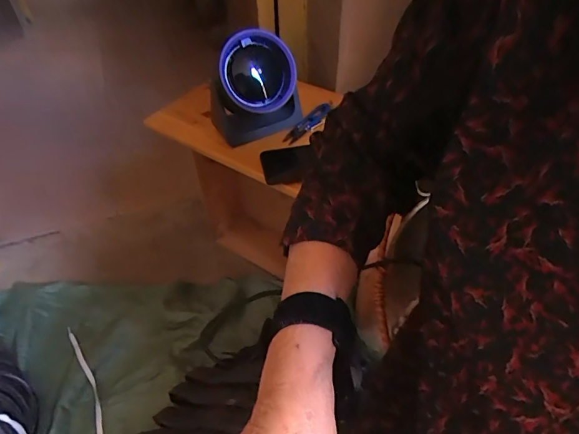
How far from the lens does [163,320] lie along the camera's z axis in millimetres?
868

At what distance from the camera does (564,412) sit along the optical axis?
0.19m

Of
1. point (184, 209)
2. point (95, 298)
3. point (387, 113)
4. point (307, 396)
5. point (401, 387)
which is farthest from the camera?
point (184, 209)

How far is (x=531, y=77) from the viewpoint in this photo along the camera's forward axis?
18.7cm

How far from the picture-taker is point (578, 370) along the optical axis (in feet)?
0.61

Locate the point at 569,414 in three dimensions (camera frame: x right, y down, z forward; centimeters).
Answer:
(12.4, 8.8, 18.5)

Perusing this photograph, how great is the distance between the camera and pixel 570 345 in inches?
7.46

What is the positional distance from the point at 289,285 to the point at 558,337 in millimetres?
154

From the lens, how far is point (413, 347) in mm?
335

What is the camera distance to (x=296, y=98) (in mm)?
700

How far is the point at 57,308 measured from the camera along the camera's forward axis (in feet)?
3.01

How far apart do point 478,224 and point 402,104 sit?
0.338 feet

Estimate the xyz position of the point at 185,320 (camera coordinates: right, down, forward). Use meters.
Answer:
(-0.214, 0.214, 0.858)

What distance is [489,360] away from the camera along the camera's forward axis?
0.696 ft

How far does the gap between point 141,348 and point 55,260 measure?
407 mm

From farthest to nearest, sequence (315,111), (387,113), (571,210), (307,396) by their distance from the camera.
(315,111) > (387,113) > (307,396) > (571,210)

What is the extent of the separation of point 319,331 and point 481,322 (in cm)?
9.0

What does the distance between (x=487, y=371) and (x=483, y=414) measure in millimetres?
30

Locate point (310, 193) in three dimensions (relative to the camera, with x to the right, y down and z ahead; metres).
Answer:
(0.016, -0.017, 0.311)

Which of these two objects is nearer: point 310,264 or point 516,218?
point 516,218

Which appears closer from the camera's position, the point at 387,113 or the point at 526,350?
the point at 526,350

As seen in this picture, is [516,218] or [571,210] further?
[516,218]
